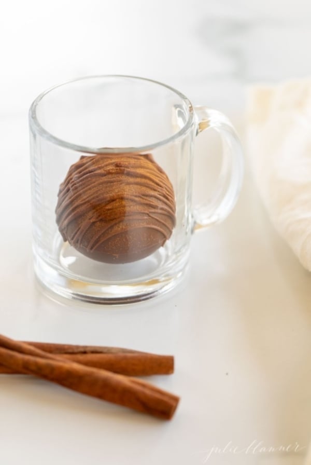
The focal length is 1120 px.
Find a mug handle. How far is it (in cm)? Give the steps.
Location: (226, 169)
Edges: (217, 222), (222, 113)
Span in pixels = sqrt((222 - 217)^2 + (222 - 113)^2) = 109 px
Physical span ≈ 5.9 cm
Depth = focal length * physical span / span in pixels = 1120 * 5.9 / 109 = 60.6 cm
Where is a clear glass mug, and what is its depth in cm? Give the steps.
Location: (119, 186)
Edges: (96, 301), (143, 79)
Span in pixels = sqrt((143 - 96)^2 + (301 - 79)^2) = 227 px
Physical span ≈ 11.6 cm
Depth = focal length * physical span / span in pixels = 1120 * 11.6 / 227 = 57.2 cm
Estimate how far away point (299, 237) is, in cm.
58.7
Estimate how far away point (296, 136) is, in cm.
67.1
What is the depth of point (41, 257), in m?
0.579
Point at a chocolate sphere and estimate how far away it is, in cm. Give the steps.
Location: (115, 207)
Edges: (56, 207), (174, 206)
Span in pixels = sqrt((174 - 56)^2 + (207 - 206)^2) = 118 px
Physical span ≈ 5.8 cm
Depth = focal length * physical span / span in pixels = 1120 * 5.8 / 118 = 55.1 cm
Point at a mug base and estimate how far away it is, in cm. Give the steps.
Location: (107, 288)
Edges: (39, 283), (177, 284)
Span in pixels = sqrt((177 - 39)^2 + (284 - 283)^2) = 138 px
Physical span ≈ 7.0 cm
Depth = focal length * physical span / span in pixels = 1120 * 7.0 / 138 = 56.8 cm
